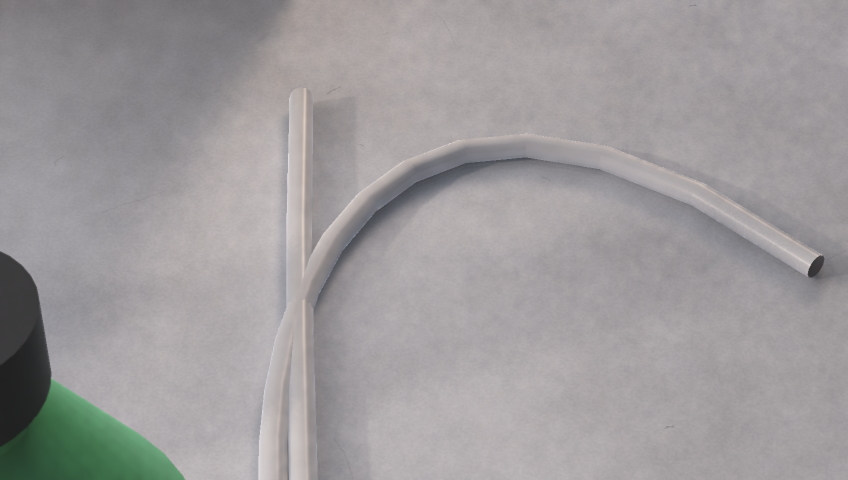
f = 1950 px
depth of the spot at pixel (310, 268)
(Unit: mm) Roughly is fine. 489 mm.
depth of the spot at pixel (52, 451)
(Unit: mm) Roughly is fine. 261 mm.
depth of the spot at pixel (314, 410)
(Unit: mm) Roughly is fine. 454 mm.
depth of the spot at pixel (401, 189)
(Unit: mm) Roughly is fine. 519 mm.
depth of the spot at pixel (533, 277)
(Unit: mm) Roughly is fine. 497 mm.
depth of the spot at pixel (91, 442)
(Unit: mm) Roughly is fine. 270 mm.
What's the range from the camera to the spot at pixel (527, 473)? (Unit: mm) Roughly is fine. 445 mm.
